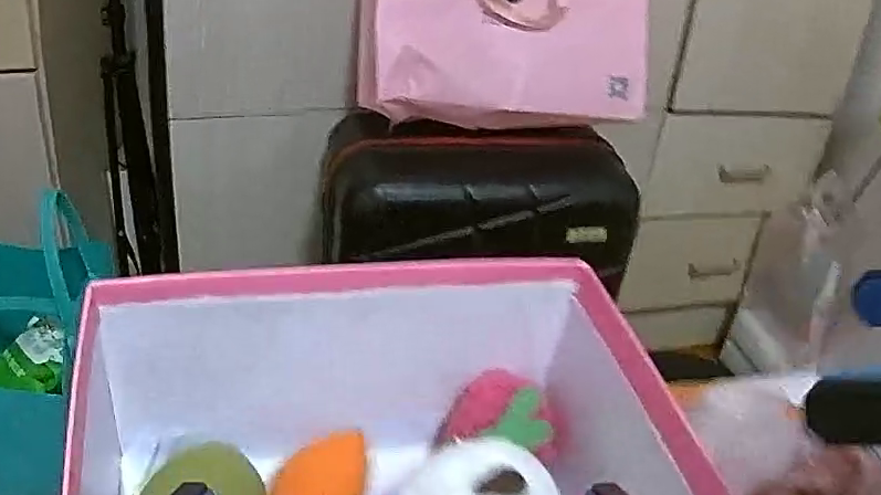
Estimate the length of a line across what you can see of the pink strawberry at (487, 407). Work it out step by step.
True span ≈ 4.7 cm
Edges: (451, 403), (555, 416)
Span in pixels = √((555 - 451)² + (416 - 403)²) = 105 px
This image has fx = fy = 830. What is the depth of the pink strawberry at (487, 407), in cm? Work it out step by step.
Distance from the camera = focal length × true span / span in pixels = 830 × 4.7 / 105 = 37.2 cm
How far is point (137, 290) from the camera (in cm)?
30.7
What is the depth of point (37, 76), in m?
1.01
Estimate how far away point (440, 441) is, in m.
0.37
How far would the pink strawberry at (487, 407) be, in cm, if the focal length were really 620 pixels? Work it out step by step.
Distance from the camera = focal length × true span / span in pixels = 620 × 4.7 / 105 = 27.8 cm
